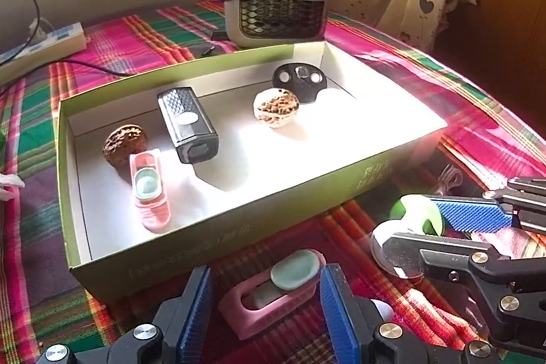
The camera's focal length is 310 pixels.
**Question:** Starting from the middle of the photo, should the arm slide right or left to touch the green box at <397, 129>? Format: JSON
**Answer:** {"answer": "right"}

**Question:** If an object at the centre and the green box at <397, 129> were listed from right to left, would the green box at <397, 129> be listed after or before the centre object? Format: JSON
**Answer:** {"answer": "before"}

